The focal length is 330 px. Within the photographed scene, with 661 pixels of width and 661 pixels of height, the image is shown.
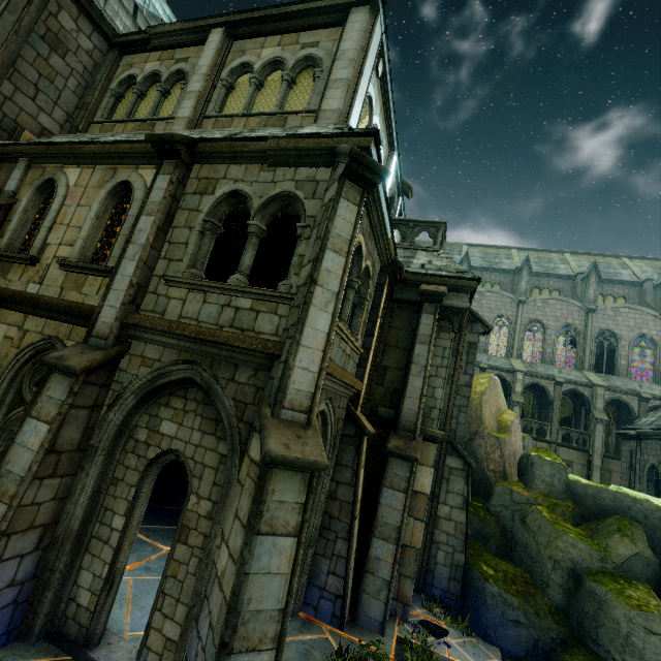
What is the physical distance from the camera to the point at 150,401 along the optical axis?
5492mm

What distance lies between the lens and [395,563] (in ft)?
23.7

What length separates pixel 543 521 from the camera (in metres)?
9.00

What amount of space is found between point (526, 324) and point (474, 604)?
3111 centimetres

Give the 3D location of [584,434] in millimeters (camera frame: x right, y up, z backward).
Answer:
(20822, -8524, -27141)

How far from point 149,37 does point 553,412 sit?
34.4 m

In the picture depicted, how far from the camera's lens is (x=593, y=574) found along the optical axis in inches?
302

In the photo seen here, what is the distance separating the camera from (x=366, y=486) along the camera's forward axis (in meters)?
8.59

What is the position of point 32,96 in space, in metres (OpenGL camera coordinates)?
(-8.35, 6.56, -9.27)

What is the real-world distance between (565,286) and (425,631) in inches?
1557

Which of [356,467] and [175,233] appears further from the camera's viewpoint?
[356,467]

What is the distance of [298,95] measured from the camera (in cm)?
1784

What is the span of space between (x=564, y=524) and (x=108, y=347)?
11695 mm

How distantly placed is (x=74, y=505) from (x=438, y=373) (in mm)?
8056

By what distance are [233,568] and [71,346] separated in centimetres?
432

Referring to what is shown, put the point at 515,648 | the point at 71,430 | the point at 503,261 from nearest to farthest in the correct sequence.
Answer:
1. the point at 71,430
2. the point at 515,648
3. the point at 503,261

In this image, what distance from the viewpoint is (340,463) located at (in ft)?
24.9

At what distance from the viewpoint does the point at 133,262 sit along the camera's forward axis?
5.74 meters

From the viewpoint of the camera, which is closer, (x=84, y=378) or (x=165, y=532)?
(x=84, y=378)

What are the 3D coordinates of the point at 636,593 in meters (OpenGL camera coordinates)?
(6.51, -5.59, -7.03)

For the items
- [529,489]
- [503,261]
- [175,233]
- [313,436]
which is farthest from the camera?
[503,261]

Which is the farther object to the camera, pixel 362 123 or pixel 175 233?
pixel 362 123

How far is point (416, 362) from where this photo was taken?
29.0ft
